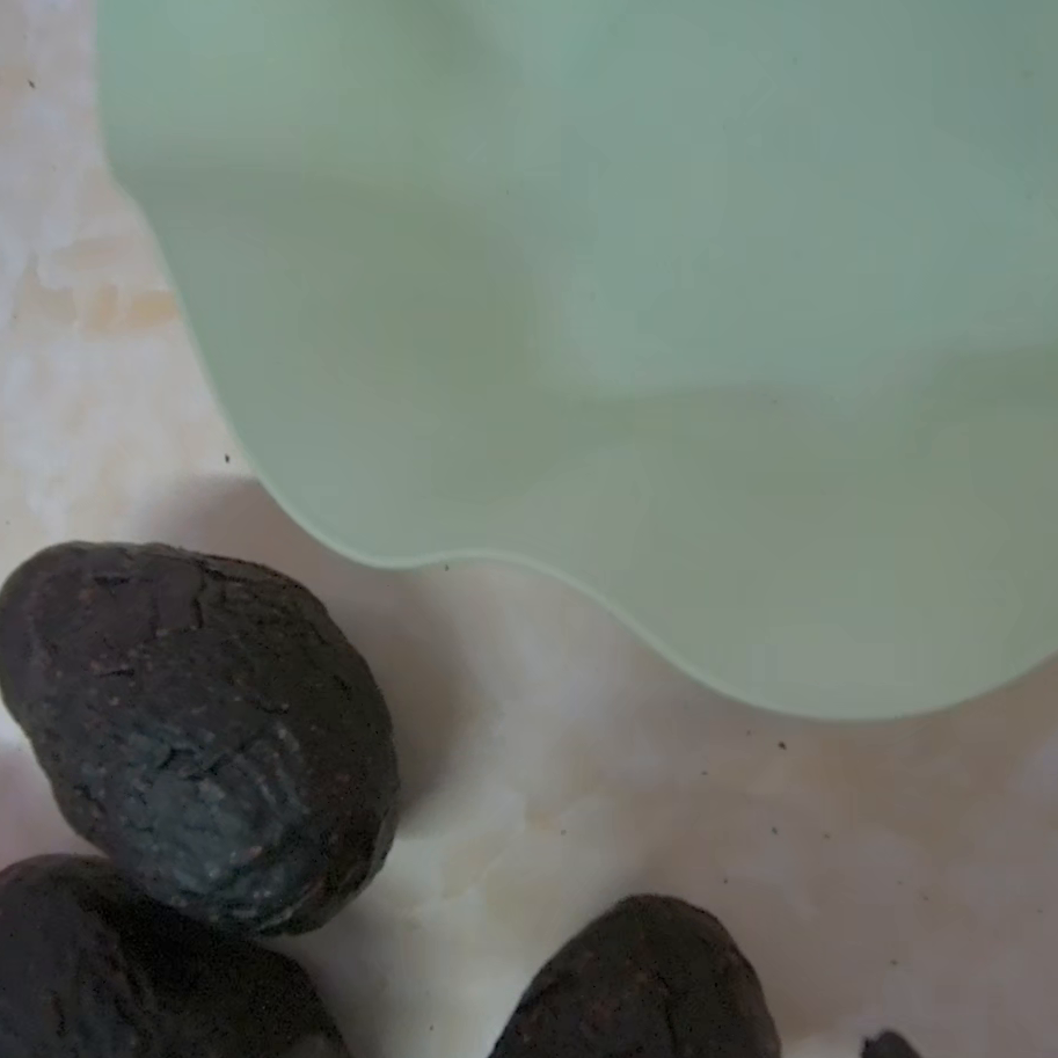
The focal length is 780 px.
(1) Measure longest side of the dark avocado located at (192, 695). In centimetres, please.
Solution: 7.5 cm.
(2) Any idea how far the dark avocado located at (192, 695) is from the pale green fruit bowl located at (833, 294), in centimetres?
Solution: approx 13.6 cm
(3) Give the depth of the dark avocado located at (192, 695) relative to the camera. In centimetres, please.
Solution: Maybe 12.3 cm.
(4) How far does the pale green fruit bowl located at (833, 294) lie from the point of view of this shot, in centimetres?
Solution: Looks like 15.4 cm.
